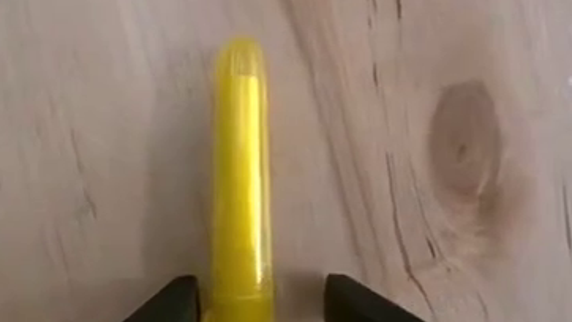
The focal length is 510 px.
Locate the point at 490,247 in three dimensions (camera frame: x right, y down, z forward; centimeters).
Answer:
(3.4, 1.5, 9.1)

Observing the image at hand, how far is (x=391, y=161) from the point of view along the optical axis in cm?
8.8

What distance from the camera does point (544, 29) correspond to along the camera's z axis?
9.6 centimetres

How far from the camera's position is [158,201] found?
0.263 feet

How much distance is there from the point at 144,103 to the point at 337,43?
0.108ft

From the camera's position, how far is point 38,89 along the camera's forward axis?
0.076 meters

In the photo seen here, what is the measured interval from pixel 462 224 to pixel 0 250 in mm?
76

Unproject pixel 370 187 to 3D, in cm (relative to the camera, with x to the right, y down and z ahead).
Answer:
(1.3, 0.4, 8.7)

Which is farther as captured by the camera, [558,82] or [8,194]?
[558,82]

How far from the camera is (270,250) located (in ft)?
0.267

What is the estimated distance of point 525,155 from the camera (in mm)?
93

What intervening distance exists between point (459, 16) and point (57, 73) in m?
0.066

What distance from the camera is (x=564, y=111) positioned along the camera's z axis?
96 mm

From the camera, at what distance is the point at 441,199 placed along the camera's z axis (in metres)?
0.089
